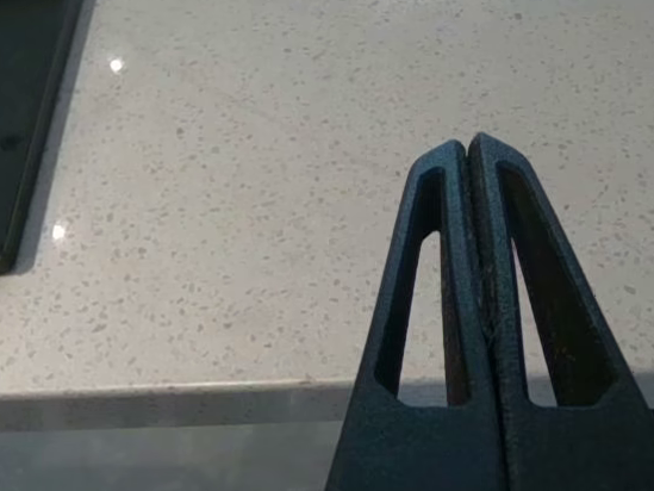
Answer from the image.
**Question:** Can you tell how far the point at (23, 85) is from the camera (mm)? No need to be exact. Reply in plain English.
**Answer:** I'd say 434 millimeters.

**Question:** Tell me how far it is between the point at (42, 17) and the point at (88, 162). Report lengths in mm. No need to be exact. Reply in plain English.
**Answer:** I get 133 millimeters.

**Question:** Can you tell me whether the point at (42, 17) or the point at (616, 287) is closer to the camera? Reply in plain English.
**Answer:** The point at (616, 287), by the look of it.

